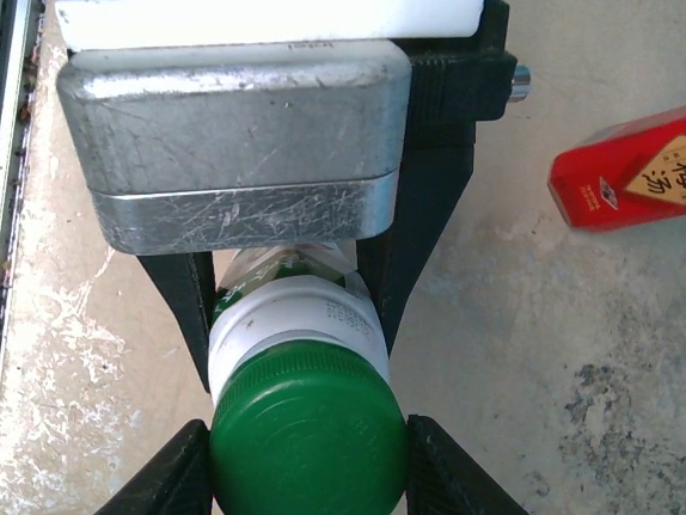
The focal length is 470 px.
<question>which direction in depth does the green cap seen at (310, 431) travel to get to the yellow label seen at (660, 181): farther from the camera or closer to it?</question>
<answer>Farther.</answer>
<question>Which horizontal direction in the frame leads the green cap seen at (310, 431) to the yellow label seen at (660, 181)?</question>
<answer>Right.</answer>
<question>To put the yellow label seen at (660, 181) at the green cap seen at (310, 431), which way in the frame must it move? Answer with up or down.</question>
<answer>Down.</answer>
